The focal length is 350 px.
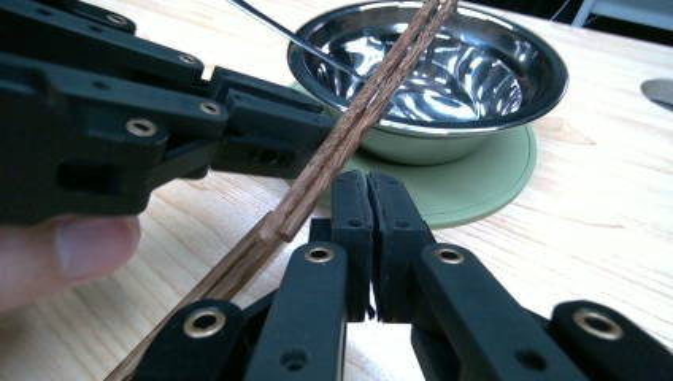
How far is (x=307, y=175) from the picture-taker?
11.7 centimetres

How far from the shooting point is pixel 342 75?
0.197 metres

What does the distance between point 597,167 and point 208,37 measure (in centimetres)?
30.7

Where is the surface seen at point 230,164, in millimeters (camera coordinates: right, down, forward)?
(-28, -7, 93)

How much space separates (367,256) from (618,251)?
147mm

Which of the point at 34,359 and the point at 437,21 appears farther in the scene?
the point at 437,21

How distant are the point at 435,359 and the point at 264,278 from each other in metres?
0.093

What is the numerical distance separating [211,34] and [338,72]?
0.568 feet

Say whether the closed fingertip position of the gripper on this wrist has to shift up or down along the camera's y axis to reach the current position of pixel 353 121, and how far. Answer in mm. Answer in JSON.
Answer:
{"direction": "up", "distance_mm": 33}

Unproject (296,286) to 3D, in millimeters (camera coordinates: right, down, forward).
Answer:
(-7, 18, 63)

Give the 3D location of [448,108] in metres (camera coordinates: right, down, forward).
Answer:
(0.067, -0.049, 0.206)

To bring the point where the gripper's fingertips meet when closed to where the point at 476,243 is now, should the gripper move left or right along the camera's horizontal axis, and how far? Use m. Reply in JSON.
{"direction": "right", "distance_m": 0.057}

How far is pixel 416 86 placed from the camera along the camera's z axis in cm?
22.1

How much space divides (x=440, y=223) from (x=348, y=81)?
0.314 ft

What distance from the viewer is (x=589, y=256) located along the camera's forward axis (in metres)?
0.155

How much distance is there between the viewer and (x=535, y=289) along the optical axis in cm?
14.4

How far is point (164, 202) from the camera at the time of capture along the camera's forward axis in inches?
6.91

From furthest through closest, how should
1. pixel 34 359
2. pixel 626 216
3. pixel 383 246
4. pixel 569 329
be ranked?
1. pixel 626 216
2. pixel 34 359
3. pixel 383 246
4. pixel 569 329

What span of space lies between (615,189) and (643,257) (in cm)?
4.3

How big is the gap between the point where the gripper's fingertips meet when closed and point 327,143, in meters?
0.027

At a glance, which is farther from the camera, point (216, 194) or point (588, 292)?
point (216, 194)

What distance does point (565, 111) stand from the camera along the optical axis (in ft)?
0.755

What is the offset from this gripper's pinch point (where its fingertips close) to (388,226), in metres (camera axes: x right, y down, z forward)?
(0.003, 0.001, -0.036)

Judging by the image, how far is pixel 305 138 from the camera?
10.4 cm

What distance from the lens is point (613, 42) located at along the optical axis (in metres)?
0.300

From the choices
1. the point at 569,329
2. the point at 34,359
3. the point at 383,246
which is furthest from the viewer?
the point at 34,359

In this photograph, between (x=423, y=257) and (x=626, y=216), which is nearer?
(x=423, y=257)
